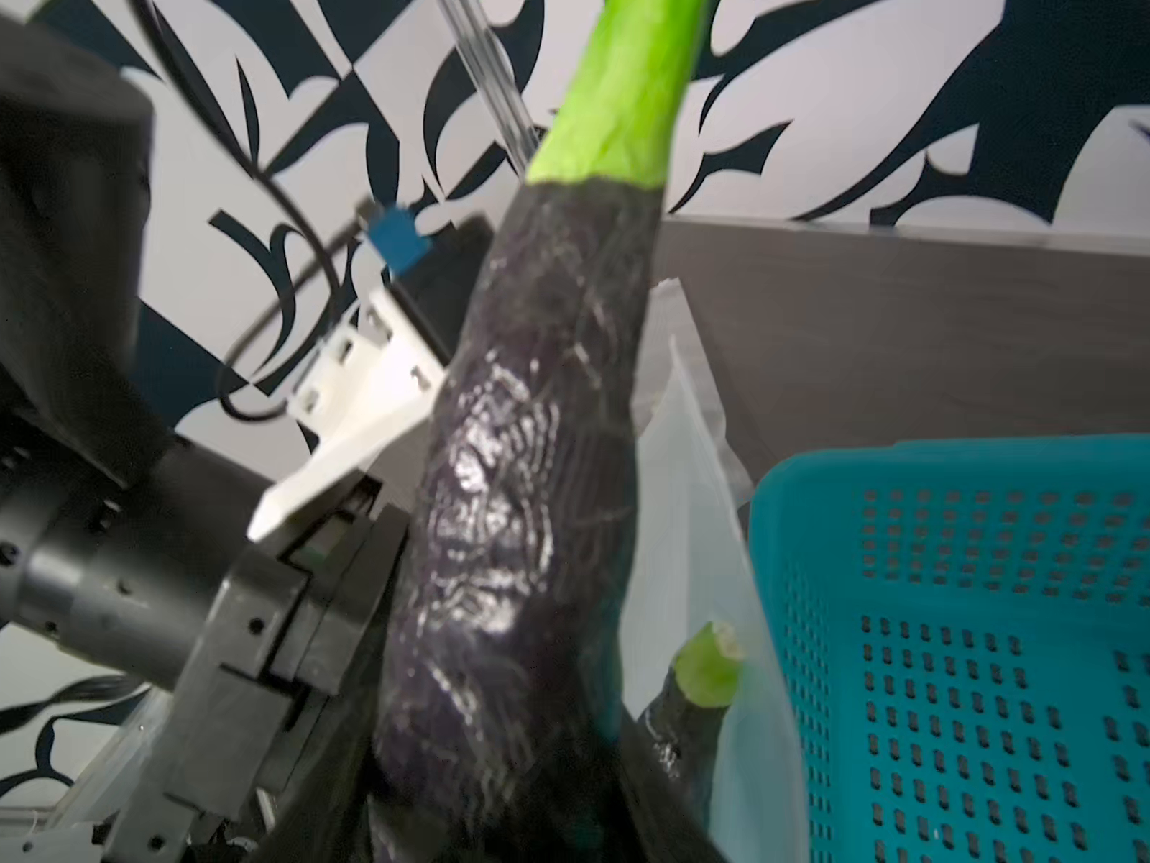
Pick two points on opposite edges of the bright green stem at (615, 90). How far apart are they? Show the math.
Real size ≈ 1.5 cm
Edge pixels: (573, 80), (679, 106)
Size in pixels = √((679 − 573)² + (106 − 80)²) = 109 px
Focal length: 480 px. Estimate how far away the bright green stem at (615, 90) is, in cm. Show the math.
Distance = focal length × real size / size in pixels = 480 × 1.5 / 109 = 6.6 cm
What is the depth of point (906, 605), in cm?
28.6
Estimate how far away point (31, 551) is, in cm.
10.6
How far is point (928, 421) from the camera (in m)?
0.33
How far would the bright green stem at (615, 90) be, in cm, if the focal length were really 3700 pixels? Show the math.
Distance = focal length × real size / size in pixels = 3700 × 1.5 / 109 = 50.9 cm
